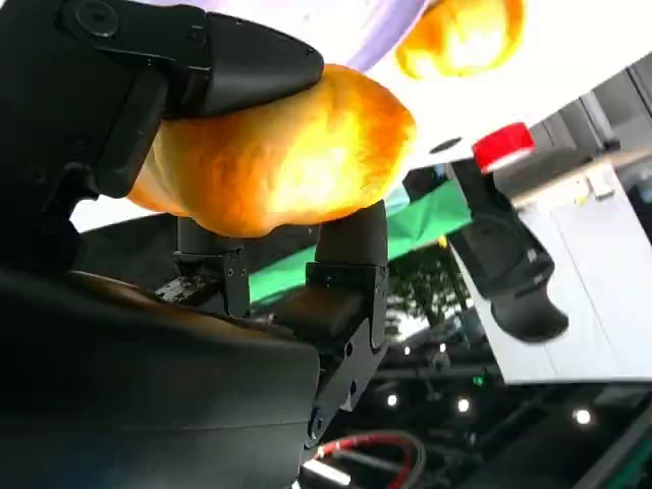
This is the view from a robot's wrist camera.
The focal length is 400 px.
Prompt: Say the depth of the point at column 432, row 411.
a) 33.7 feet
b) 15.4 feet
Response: b)

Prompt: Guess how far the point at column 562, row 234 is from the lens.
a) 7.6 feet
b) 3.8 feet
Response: a)

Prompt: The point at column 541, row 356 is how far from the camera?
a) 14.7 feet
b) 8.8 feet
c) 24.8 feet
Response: b)

